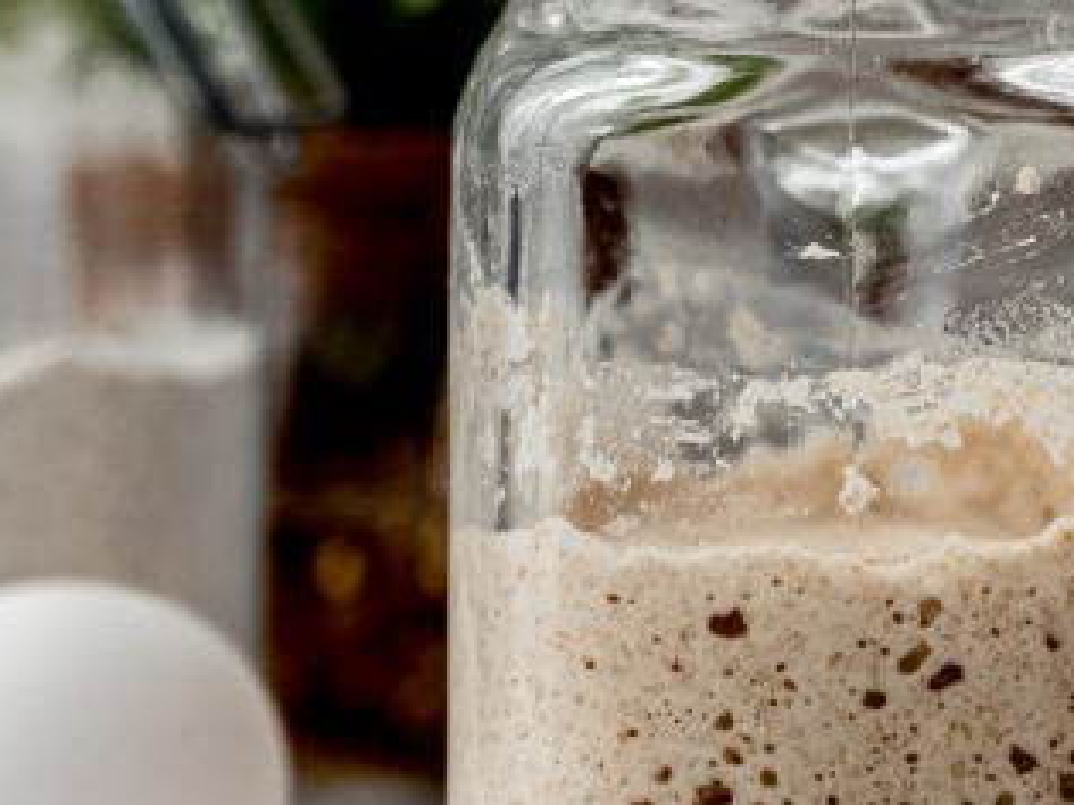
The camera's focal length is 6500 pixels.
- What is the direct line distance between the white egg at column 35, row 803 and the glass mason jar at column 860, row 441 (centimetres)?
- 9.6 cm.
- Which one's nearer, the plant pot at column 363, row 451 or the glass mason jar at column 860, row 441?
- The glass mason jar.
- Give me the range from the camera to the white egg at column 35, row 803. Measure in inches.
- 25.4 in.
